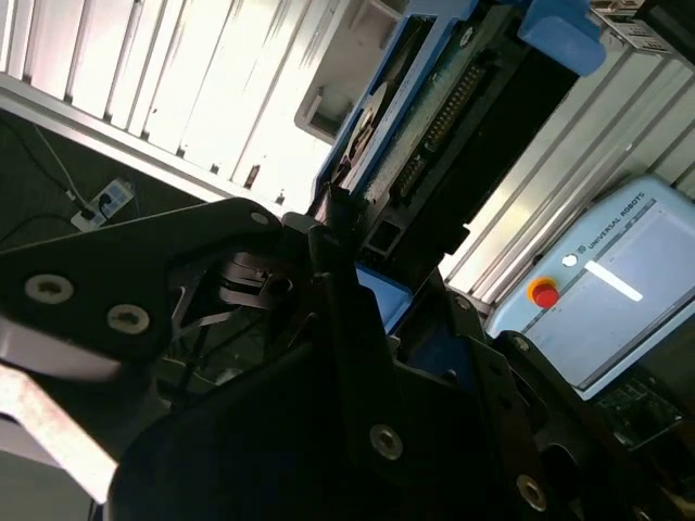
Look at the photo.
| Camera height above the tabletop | 471 mm |
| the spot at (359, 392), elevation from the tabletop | 421 mm |
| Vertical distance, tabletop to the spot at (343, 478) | 434 mm |
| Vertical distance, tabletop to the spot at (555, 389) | 397 mm |
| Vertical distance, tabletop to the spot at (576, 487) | 418 mm |
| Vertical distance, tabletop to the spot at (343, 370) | 418 mm |
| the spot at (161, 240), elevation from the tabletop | 394 mm |
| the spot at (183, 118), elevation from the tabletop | 0 mm |
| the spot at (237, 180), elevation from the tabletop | 0 mm |
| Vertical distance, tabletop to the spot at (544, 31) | 367 mm |
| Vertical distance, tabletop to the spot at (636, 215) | 33 mm |
